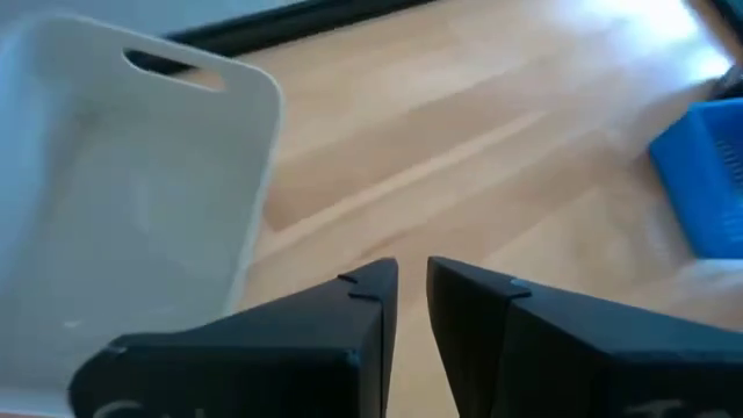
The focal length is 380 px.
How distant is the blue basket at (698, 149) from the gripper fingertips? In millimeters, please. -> about 395 mm
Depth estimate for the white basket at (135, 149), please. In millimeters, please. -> about 264 mm
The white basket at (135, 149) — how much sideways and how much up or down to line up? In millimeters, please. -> left: 181 mm and up: 8 mm
